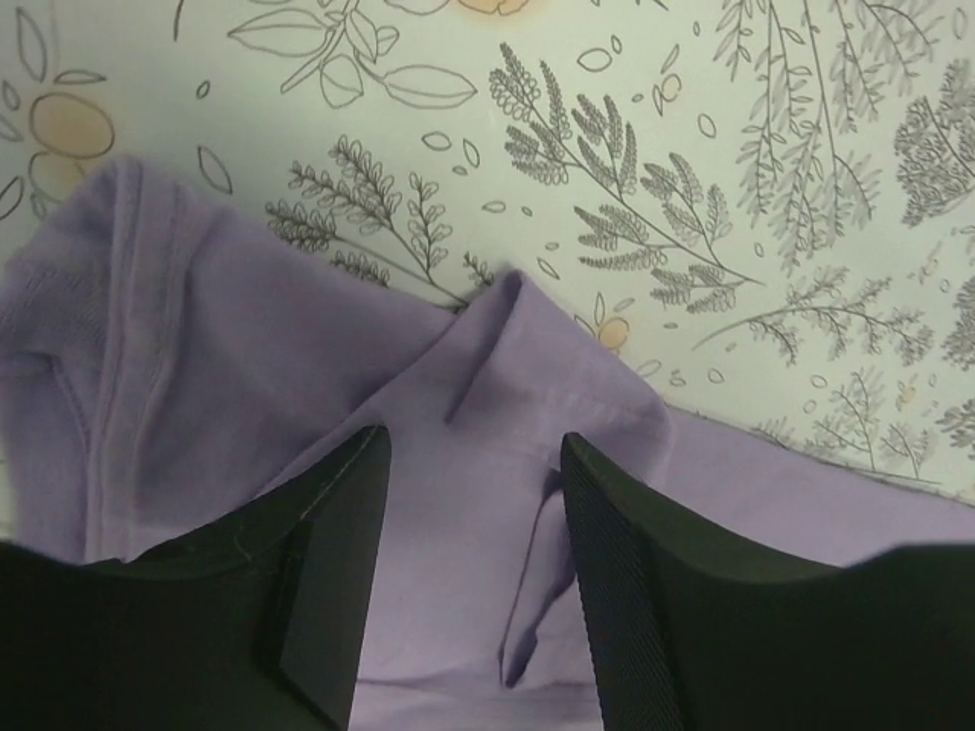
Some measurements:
Does aligning the hand with the purple fabric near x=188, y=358 involve moving right?
A) Yes
B) No
B
